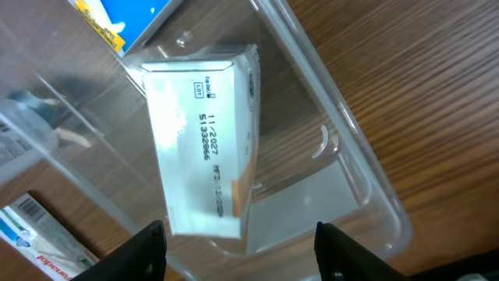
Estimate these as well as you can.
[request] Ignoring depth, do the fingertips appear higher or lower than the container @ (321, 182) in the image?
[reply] The fingertips are lower in the image.
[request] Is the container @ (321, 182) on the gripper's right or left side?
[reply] Easy: right.
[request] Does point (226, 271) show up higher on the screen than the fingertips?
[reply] No.
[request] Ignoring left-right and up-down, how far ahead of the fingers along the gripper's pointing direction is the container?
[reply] About 10.3 centimeters along the axis.
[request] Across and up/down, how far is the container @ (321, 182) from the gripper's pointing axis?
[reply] You'd move 6.1 centimeters to the right and 4.7 centimeters down.
